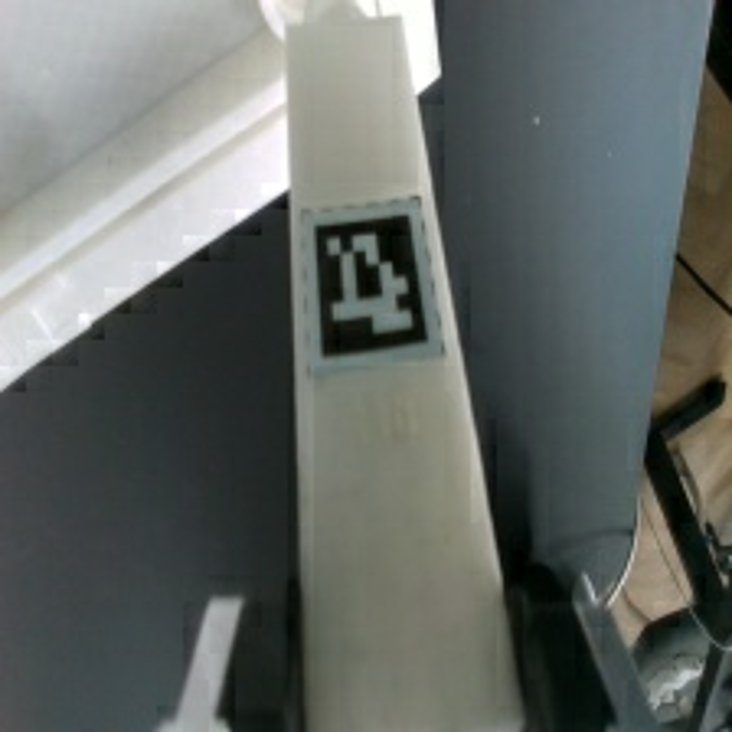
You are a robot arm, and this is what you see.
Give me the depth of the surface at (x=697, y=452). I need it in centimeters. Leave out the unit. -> 226.9
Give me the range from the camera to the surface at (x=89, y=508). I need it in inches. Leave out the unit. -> 13.3
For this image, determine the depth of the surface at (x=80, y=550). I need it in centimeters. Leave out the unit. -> 35.3
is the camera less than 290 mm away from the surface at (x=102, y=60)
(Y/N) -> Y
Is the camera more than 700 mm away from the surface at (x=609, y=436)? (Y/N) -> N
